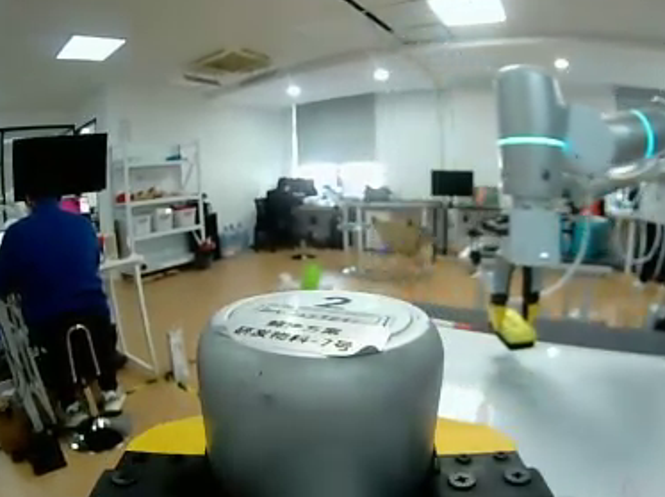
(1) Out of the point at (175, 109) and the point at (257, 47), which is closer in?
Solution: The point at (257, 47).
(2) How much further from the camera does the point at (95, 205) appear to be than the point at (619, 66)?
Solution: 136 centimeters.
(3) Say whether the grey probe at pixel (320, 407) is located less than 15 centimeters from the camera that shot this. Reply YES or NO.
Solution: YES.
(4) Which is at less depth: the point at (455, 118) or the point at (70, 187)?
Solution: The point at (70, 187).
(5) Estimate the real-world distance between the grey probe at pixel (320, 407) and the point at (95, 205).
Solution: 549 centimeters.
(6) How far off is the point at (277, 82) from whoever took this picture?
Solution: 475 centimeters.
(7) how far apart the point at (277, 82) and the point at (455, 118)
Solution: 252 centimeters.
